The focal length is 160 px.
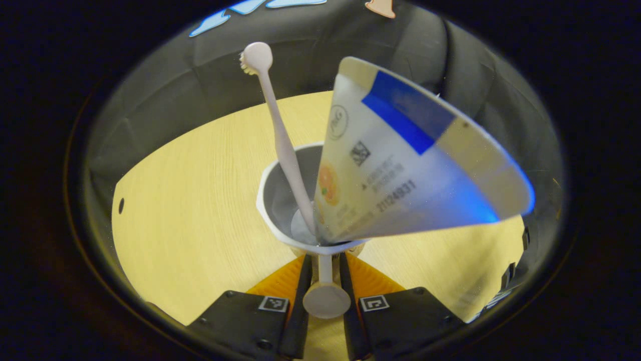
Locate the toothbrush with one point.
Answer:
[280,135]

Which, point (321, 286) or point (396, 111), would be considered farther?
point (321, 286)

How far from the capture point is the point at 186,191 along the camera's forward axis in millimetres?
224

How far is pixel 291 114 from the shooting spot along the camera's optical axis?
326 mm

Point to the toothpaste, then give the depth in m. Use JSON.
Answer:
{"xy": [400, 165], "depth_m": 0.039}

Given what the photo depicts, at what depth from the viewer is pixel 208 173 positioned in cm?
24.4

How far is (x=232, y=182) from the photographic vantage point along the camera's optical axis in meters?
0.23

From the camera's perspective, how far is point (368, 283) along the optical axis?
8.1 cm

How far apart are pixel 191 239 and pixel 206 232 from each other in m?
0.04

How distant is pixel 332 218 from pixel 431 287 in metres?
0.23

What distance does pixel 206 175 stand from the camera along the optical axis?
242 mm

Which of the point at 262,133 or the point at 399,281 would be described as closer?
the point at 399,281

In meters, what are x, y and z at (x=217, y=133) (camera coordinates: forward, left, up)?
(0.303, 0.246, 0.140)

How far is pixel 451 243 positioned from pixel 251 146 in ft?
1.34

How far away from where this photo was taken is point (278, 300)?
65mm

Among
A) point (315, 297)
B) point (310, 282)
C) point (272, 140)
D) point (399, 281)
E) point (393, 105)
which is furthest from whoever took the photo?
point (272, 140)

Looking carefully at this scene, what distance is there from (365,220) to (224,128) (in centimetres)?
39.3

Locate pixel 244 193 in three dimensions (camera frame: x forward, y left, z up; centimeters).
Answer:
(22.3, 11.7, -1.4)

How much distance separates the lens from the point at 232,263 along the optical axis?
0.16 m
